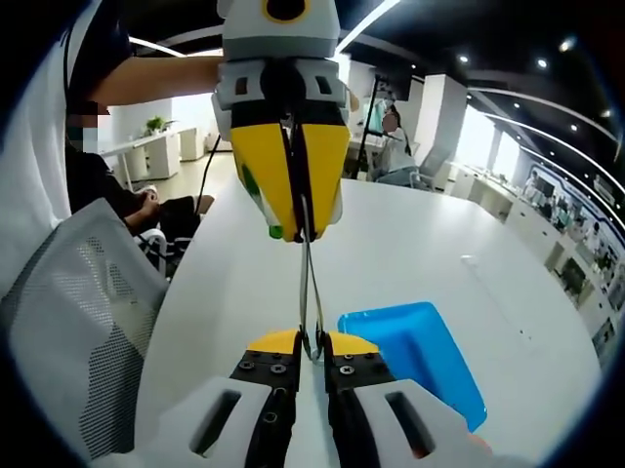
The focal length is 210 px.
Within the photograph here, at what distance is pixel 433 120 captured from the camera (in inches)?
119.02

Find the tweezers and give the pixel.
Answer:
(308, 283)

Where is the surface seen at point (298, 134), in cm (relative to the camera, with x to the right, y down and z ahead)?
(-0.8, -5.0, 9.0)

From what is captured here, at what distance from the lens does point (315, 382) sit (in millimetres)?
172

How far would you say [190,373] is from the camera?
0.491 ft

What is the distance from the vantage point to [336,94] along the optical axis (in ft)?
0.319

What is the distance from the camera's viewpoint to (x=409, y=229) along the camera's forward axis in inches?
18.48

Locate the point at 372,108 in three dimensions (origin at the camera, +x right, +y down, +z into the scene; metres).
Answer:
(0.522, -1.177, 1.550)

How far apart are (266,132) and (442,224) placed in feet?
1.992

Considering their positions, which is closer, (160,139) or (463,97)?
(160,139)

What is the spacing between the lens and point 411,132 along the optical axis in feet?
11.735

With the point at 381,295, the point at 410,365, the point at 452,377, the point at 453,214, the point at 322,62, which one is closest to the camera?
the point at 322,62

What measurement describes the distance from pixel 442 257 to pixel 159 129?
3.922 metres

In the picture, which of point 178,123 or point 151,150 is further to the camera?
point 178,123

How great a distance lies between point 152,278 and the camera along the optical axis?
0.216m

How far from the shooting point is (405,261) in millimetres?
361

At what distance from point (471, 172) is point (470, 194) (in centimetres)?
39.4

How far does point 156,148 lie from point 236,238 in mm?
3217
